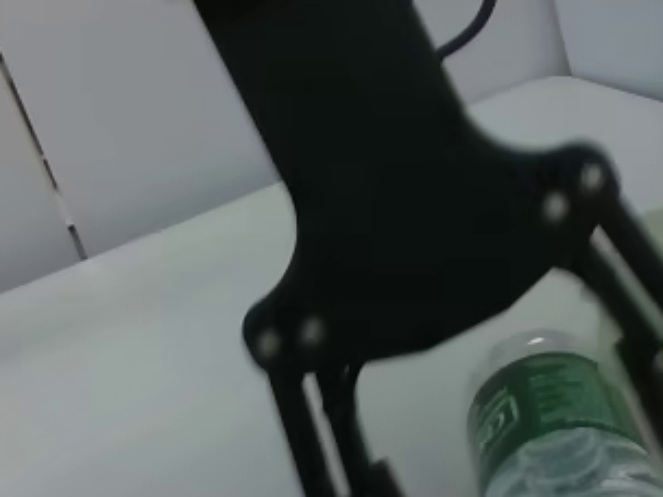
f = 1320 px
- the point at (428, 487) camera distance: 52 centimetres
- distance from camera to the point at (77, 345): 75 centimetres
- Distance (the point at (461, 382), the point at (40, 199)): 40 centimetres
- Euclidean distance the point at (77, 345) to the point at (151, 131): 19 centimetres
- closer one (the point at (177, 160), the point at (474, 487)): the point at (474, 487)
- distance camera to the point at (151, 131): 89 centimetres
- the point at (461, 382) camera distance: 58 centimetres
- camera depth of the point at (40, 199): 88 centimetres
